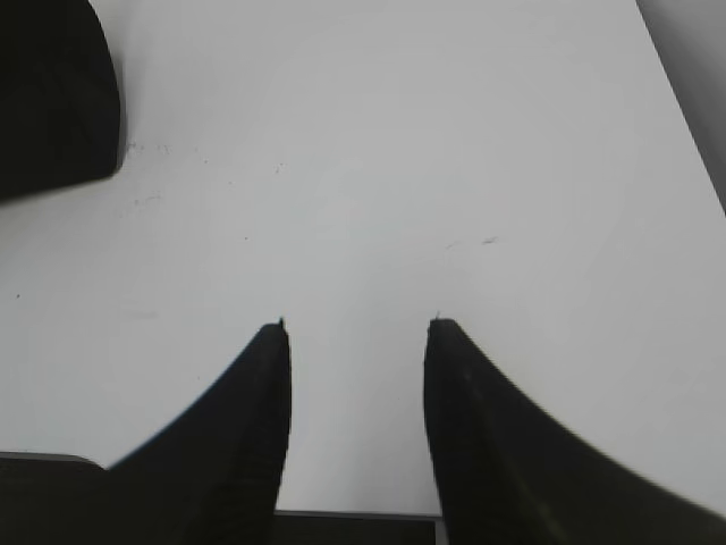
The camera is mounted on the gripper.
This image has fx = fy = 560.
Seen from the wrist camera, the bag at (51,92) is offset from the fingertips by 7.0 inches to the left.
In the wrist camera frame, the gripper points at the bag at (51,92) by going up.
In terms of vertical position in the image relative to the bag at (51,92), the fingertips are further down.
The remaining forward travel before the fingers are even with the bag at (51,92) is 9.6 inches.
